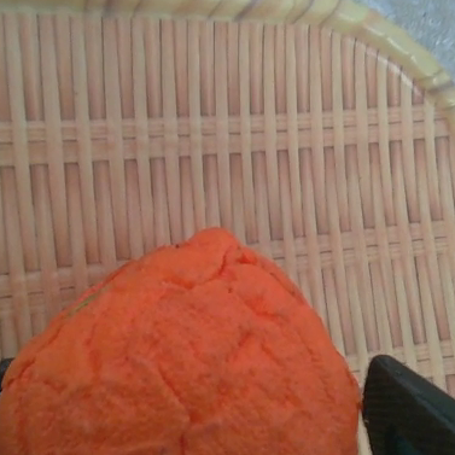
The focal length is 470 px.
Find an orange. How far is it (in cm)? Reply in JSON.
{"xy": [182, 378], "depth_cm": 6.6}
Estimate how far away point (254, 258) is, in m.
0.08
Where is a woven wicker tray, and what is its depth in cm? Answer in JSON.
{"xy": [170, 112], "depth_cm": 10.8}
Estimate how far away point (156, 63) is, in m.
0.11
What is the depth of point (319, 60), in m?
0.12
